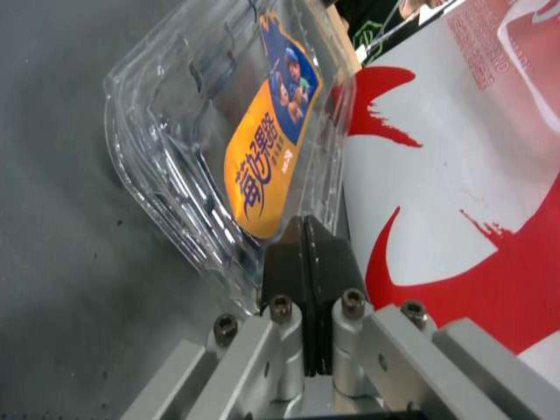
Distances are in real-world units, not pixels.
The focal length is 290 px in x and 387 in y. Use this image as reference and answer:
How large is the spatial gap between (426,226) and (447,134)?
2.54 inches

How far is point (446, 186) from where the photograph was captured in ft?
0.754

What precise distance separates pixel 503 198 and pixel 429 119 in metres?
0.083

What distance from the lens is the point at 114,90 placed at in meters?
0.108

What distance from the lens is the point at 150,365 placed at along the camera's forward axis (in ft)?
0.311

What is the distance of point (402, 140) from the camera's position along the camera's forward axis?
27.0cm

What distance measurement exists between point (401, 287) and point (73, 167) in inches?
8.82

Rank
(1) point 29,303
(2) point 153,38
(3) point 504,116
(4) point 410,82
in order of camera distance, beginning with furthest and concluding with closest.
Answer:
(4) point 410,82, (3) point 504,116, (2) point 153,38, (1) point 29,303

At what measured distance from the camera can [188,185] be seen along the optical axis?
0.123 meters

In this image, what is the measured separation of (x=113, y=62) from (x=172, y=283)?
0.227 feet

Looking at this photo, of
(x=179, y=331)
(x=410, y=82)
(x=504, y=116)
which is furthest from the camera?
(x=410, y=82)

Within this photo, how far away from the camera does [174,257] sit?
0.116 m

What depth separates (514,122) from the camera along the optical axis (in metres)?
0.210

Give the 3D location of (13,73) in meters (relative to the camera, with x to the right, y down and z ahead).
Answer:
(-0.077, -0.030, 0.082)

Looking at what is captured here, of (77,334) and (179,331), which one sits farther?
(179,331)

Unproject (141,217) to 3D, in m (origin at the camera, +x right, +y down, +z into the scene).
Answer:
(-0.052, 0.001, 0.107)

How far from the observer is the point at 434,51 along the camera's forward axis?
28.8cm

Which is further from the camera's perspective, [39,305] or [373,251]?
[373,251]

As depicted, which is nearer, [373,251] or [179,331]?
[179,331]

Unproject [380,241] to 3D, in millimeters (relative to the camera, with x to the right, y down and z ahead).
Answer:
(90, 19, 254)

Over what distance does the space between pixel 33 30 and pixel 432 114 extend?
0.278 meters

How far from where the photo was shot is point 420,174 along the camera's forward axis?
9.72 inches

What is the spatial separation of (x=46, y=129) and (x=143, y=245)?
0.130 feet
